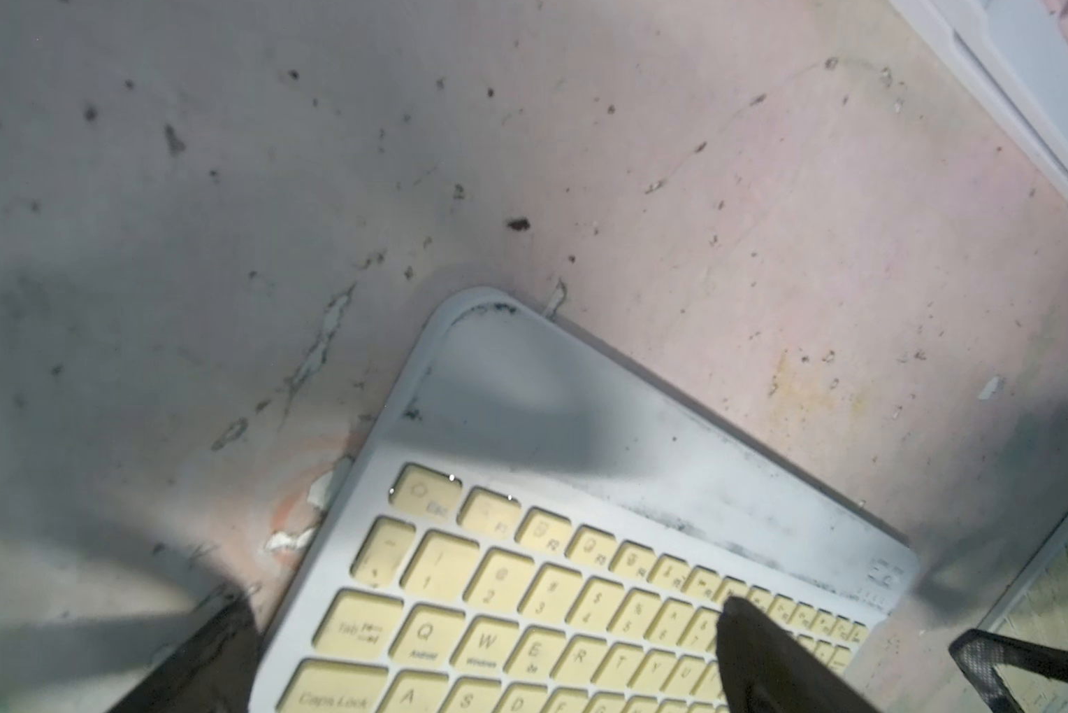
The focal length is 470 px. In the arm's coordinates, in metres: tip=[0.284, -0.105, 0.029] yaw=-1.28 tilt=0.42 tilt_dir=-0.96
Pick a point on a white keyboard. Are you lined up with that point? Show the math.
White keyboard: at (494, 599)
Going straight down, the gripper lands at: (460, 549)
Error right in the picture ≈ 0.009 m
Error up in the picture ≈ -0.018 m
Picture right, in the arm's axes = (cos(yaw), sin(yaw)) = (cos(-1.28), sin(-1.28)) = (0.287, -0.958)
Picture up, in the arm's axes = (-sin(yaw), cos(yaw)) = (0.958, 0.287)
Move = error right × picture right + error up × picture up = 0.009 × (0.287, -0.958) + (-0.018) × (0.958, 0.287) = (-0.015, -0.014) m
New position = tip + move = (0.284, -0.105) + (-0.015, -0.014) = (0.269, -0.119) m
Distance to move = √((-0.015)² + (-0.014)²) = 0.021 m
Lined up (within 0.02 m)? 0.021 ≥ 0.02, so no
